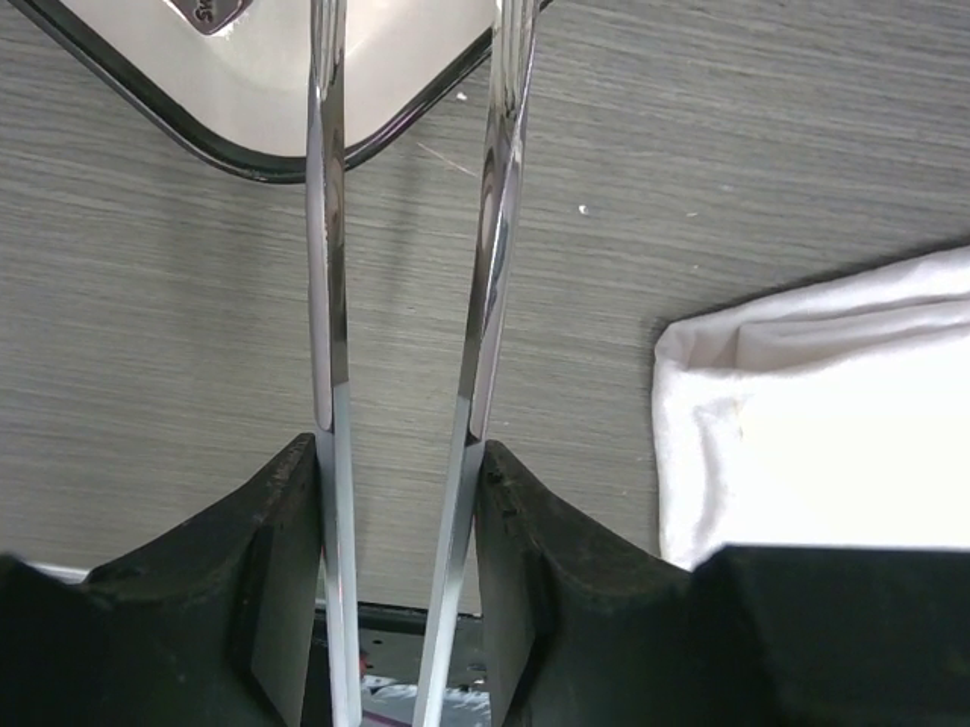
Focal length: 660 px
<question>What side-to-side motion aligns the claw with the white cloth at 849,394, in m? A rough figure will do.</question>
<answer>Estimate: 0.16 m right.</answer>
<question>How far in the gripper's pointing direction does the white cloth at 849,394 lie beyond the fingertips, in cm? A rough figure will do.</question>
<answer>Roughly 6 cm ahead of the tips.</answer>
